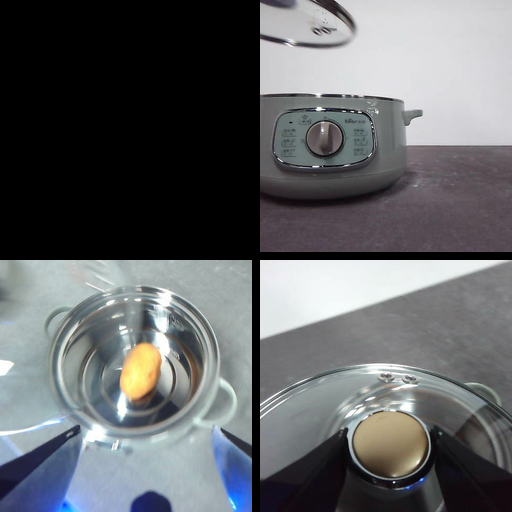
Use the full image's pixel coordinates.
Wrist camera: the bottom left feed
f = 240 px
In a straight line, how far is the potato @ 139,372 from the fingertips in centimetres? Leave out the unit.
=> 21.6
